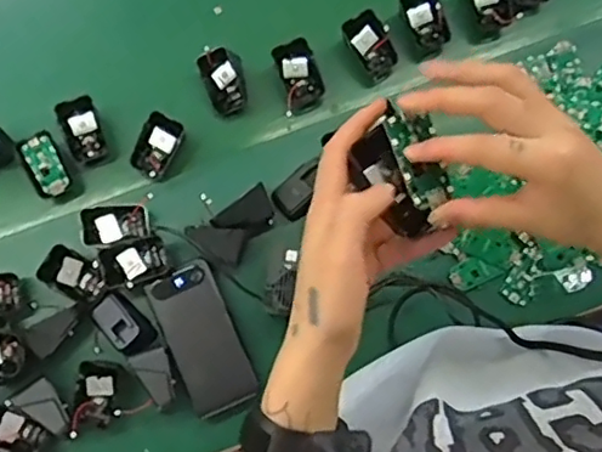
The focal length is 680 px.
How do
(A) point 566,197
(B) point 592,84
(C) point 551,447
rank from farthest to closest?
(B) point 592,84 > (A) point 566,197 > (C) point 551,447

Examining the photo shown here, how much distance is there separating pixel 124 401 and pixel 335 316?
15.98 inches

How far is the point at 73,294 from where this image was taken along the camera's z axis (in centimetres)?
71.9

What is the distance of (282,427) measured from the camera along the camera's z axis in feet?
1.281

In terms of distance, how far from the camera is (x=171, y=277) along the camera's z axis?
711 mm

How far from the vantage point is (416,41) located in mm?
789

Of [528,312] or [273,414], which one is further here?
[528,312]

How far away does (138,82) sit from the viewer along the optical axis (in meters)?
0.905

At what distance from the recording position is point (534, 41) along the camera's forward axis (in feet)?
2.643

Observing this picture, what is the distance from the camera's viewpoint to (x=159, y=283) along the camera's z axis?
0.709 metres

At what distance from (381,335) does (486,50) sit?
362 mm

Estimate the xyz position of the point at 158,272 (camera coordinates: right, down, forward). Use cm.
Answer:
(-14.9, 4.9, 70.9)

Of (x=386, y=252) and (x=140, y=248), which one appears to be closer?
(x=386, y=252)

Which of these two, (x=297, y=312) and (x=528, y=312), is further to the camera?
(x=528, y=312)

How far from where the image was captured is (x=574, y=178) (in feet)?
1.260

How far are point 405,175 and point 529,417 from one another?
158mm

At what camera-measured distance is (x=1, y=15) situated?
0.850 meters

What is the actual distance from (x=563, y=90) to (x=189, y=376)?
516mm

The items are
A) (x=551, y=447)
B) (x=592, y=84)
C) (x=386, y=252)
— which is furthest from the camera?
(x=592, y=84)

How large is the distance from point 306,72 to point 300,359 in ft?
1.499

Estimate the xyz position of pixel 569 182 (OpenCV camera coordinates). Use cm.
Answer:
(15.1, -2.4, 38.6)

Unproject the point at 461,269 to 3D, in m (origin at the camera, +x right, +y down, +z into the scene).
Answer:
(0.173, 0.046, 0.736)

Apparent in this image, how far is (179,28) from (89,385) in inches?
19.85
